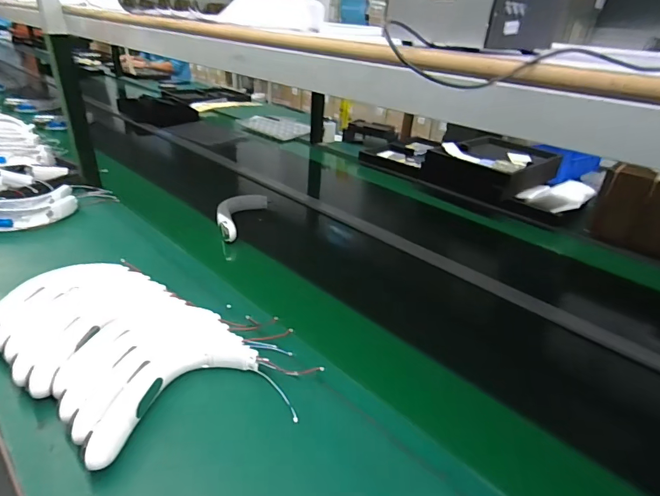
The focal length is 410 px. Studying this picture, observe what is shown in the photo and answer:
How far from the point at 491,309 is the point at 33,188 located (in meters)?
1.206

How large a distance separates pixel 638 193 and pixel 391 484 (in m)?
1.056

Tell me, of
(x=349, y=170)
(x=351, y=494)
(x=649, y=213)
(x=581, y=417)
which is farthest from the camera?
(x=349, y=170)

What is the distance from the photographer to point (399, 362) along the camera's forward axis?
0.703 m

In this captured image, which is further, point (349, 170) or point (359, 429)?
point (349, 170)

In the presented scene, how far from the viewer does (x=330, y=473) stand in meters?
0.503

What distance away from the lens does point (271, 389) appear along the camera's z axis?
0.582 meters

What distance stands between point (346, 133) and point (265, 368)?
141.1cm

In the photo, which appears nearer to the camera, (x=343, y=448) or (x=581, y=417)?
(x=343, y=448)

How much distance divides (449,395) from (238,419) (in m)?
0.353

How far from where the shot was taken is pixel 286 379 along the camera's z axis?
596mm

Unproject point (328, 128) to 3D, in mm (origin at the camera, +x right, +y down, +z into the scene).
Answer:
(-6, -521, 1769)

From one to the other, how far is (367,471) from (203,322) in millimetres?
331

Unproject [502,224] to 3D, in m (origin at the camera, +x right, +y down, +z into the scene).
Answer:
(0.566, -0.079, 1.334)

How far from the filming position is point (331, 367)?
61.5cm

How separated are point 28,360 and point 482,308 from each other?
94.0 cm

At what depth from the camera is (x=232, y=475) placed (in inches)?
19.29

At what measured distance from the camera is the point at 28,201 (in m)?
0.991

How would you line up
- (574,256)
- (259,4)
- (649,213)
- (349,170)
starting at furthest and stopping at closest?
(349,170), (574,256), (649,213), (259,4)

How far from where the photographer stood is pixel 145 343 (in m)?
0.598

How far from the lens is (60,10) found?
947 mm

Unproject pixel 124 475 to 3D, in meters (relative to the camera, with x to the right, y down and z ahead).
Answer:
(-0.239, 0.264, 0.474)

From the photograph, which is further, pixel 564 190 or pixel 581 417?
pixel 581 417
